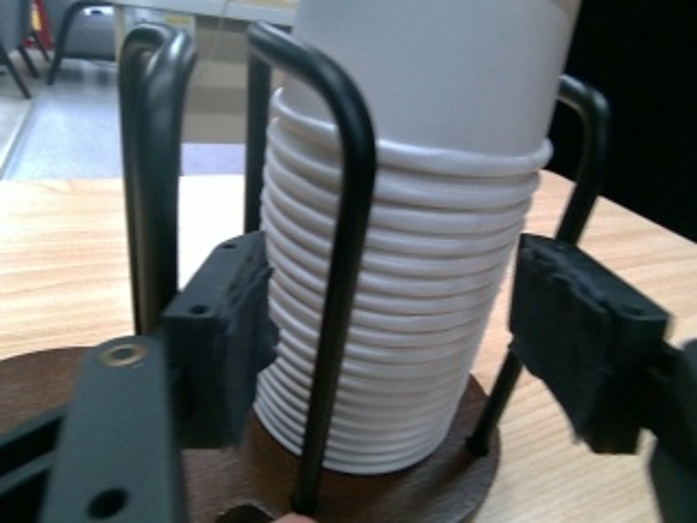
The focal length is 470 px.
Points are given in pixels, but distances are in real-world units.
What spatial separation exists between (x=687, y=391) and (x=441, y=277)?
5.4 centimetres

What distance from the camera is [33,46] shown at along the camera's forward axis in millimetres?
3128

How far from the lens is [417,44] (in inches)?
3.12

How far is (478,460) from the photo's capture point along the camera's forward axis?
160 mm

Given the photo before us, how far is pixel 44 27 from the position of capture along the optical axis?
122.81 inches

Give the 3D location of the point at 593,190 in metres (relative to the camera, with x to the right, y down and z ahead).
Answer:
(0.053, -0.015, 0.103)

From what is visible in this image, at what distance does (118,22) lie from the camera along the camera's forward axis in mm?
1161

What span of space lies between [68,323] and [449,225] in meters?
0.182

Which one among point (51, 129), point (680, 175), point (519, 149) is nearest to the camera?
point (519, 149)

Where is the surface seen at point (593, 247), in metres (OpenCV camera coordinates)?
(0.188, -0.011, 0.363)

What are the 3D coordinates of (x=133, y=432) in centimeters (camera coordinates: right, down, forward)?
(-2.4, 1.9, 5.2)

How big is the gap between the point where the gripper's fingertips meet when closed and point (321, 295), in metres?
0.017

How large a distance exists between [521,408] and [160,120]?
185 millimetres

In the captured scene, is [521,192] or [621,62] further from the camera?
[621,62]

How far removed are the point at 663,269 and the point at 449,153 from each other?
13.37 inches

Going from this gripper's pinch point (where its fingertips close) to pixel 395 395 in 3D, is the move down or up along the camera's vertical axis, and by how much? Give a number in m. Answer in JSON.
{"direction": "down", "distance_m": 0.035}

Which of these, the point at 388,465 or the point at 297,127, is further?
the point at 388,465

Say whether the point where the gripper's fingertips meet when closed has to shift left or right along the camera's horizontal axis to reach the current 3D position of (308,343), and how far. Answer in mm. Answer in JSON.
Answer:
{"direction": "left", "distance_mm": 19}

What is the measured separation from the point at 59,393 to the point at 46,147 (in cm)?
228.0

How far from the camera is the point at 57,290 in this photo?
0.723 feet

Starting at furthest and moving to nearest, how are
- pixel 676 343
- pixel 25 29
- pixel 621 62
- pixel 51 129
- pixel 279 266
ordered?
pixel 25 29
pixel 51 129
pixel 621 62
pixel 676 343
pixel 279 266

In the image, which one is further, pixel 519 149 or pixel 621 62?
pixel 621 62

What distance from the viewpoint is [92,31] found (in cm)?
271.9

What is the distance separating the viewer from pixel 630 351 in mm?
71

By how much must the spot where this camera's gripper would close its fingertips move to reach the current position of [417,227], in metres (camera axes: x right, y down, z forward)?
(0.004, -0.009, -0.020)

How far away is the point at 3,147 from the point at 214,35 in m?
1.284

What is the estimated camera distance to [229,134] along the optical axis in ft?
4.633
